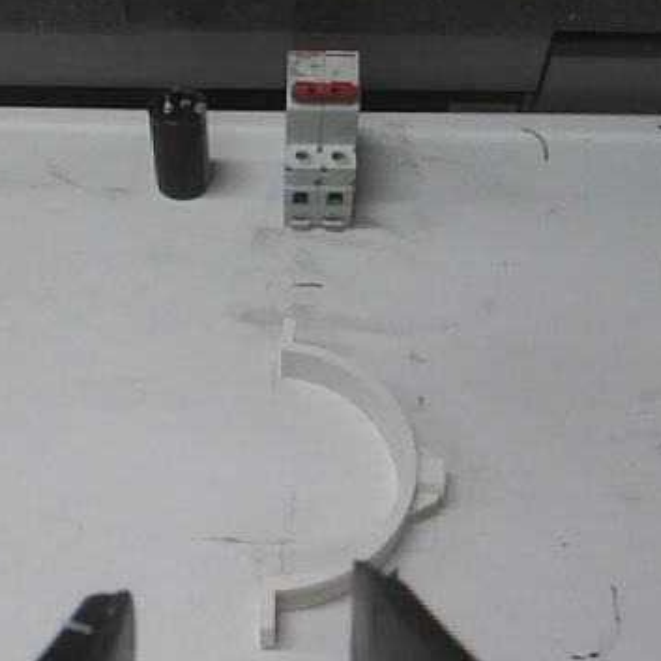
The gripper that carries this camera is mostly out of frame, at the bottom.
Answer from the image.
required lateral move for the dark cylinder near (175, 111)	Left.
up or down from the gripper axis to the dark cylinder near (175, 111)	Up.
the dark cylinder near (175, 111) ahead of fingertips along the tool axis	38.6 centimeters.
